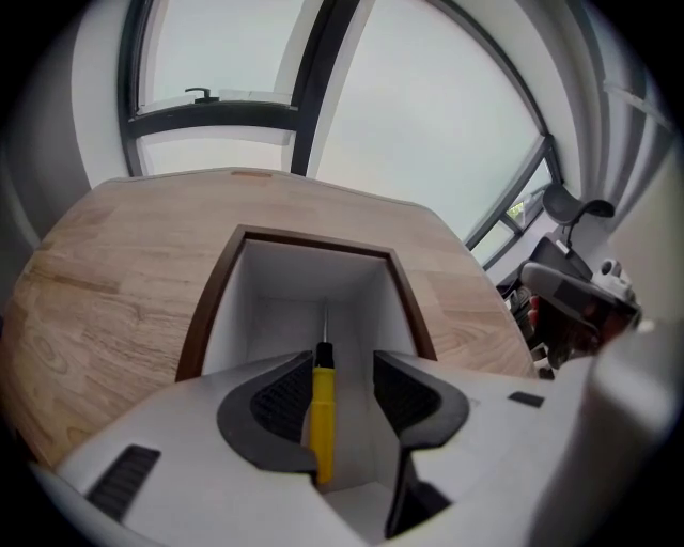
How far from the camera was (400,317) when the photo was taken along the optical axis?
0.349ft

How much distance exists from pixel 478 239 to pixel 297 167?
5.471 feet

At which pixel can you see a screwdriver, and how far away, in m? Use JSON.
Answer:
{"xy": [320, 397], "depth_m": 0.108}

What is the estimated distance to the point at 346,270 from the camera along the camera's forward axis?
139 mm

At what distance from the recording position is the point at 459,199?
1.008 metres

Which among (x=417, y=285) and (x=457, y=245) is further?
(x=457, y=245)

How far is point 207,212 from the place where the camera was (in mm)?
236

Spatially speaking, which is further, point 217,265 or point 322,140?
point 322,140

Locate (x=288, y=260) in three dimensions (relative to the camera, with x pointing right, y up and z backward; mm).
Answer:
(-42, 10, -123)

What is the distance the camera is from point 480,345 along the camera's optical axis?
21.8 centimetres

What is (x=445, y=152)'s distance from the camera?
730 millimetres

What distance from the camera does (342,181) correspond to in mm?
829

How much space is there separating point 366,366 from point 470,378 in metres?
0.120

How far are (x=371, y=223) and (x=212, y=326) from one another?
1.150 ft

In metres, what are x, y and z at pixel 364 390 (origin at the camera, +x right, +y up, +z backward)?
(0.023, -0.117, -0.140)

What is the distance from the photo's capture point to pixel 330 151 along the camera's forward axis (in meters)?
0.694

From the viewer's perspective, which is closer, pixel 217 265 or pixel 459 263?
pixel 217 265

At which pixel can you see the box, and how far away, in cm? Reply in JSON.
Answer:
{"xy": [208, 311], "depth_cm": 6.4}

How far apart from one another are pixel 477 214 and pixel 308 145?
1.457 metres
